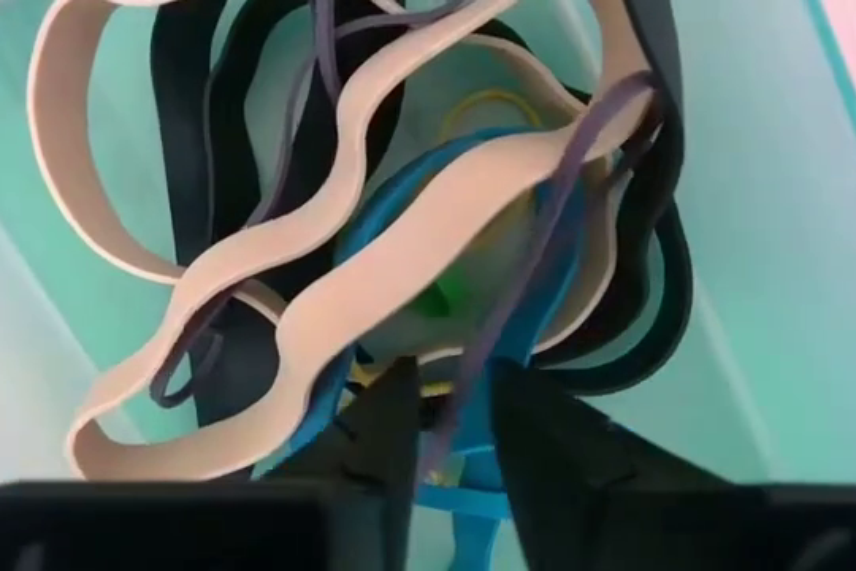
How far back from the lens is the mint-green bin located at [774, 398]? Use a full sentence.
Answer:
The mint-green bin located at [774, 398] is at a depth of 138 millimetres.
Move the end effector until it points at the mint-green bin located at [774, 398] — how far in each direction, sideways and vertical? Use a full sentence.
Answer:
Aligning the claw with the mint-green bin located at [774, 398] in the gripper frame takes 91 millimetres to the right and 21 millimetres down.
